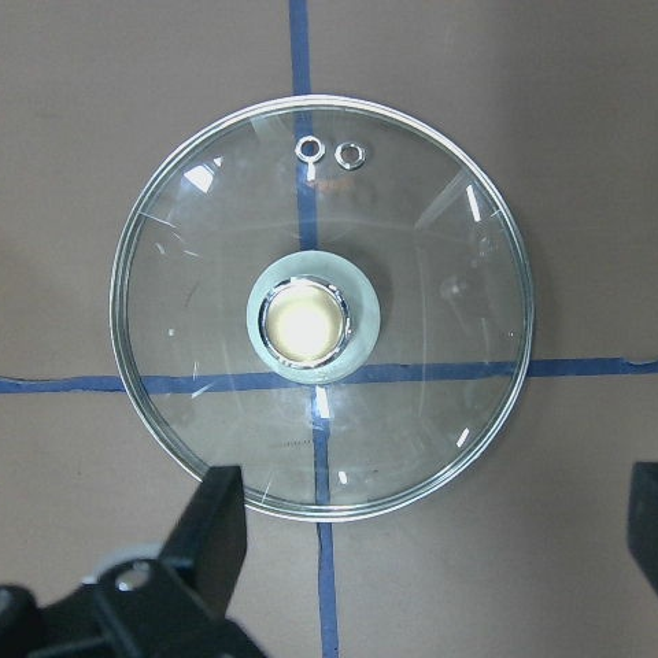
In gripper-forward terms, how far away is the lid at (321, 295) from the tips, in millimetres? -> Measured along the approach axis, the fingertips are short of the lid at (321, 295) by 149 millimetres.
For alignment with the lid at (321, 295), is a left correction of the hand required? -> Yes
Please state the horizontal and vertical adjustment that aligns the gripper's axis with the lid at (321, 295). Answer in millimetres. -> The sideways and vertical offset from the gripper's axis to the lid at (321, 295) is 47 millimetres to the left and 23 millimetres up.
